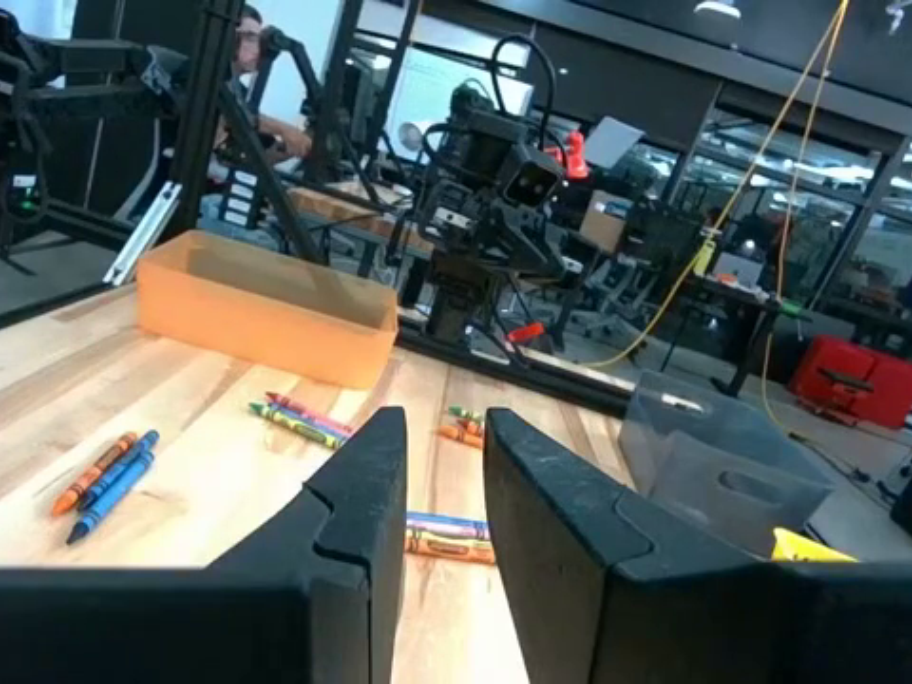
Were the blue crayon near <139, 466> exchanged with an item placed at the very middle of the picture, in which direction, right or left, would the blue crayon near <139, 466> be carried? Right.
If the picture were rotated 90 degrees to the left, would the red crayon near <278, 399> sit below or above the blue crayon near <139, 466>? Above.
